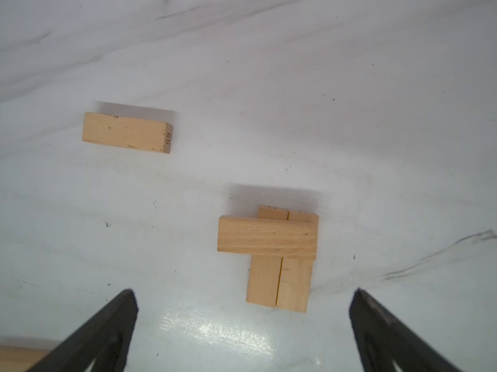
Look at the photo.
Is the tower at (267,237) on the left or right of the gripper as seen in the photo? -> right
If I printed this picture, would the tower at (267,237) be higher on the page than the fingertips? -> Yes.
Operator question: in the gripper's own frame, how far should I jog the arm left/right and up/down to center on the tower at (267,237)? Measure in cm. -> You'd move 2.1 centimetres to the right and 2.6 centimetres down.
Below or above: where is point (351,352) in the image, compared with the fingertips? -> Point (351,352) appears below the fingertips in the image.
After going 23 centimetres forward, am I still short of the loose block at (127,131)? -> no
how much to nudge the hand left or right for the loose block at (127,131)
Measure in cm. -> 9.7 centimetres to the left, approximately.
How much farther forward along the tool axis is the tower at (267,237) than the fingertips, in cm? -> Something like 6.8 centimetres.
